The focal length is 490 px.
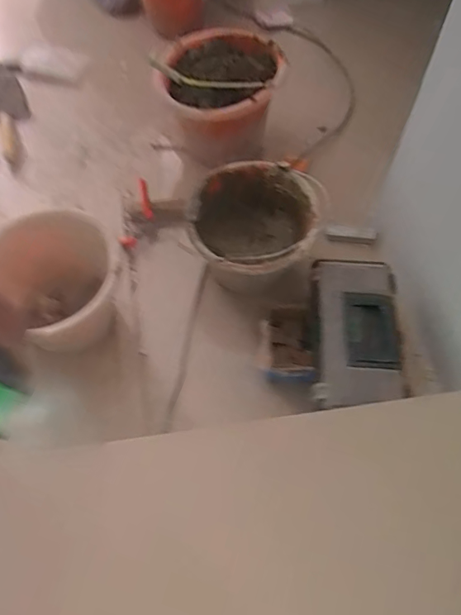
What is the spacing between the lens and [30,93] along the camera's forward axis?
128.6cm

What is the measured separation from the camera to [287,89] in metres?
1.10

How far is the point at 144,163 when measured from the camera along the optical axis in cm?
118.0

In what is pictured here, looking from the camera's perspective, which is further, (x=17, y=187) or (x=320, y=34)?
(x=320, y=34)

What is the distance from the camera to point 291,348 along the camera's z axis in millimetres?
879

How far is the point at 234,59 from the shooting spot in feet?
3.48

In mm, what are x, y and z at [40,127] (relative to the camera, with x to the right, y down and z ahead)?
(-477, -452, 1238)

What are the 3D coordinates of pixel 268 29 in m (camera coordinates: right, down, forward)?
(0.108, -0.785, 1.389)

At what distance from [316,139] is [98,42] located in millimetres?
835

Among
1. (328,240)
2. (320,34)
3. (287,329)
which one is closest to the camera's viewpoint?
(287,329)

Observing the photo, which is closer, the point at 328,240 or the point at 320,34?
the point at 328,240

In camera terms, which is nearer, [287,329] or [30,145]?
[287,329]

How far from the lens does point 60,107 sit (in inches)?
49.92

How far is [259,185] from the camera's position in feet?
3.12

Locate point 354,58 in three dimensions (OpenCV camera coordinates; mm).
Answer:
(330, -661, 1307)

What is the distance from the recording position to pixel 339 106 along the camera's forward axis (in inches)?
44.74

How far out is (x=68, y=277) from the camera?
938 mm

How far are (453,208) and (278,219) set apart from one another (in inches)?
25.97

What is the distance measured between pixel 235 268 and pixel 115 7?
1.17 meters

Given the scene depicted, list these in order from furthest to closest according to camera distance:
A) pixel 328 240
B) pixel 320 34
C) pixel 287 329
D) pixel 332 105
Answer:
pixel 320 34
pixel 332 105
pixel 328 240
pixel 287 329

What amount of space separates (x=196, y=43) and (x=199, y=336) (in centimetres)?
63.6

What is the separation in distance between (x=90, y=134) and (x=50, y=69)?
10.16 inches

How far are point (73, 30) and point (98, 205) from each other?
892 mm
